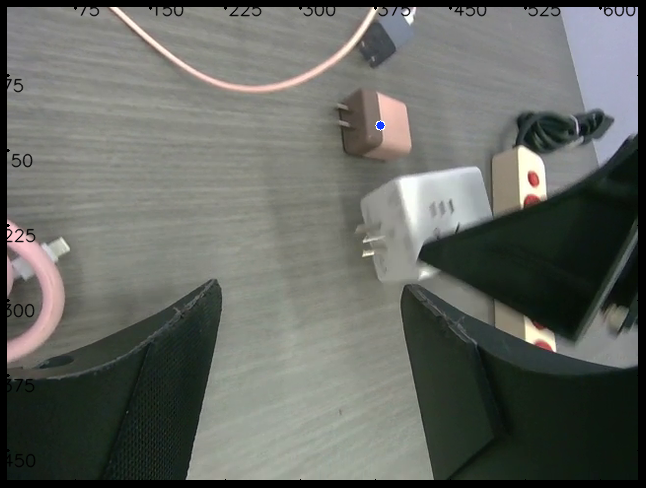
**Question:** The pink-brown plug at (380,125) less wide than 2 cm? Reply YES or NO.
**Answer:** NO

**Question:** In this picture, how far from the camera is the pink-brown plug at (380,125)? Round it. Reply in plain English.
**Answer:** The distance from the camera to the pink-brown plug at (380,125) is 26 cm.

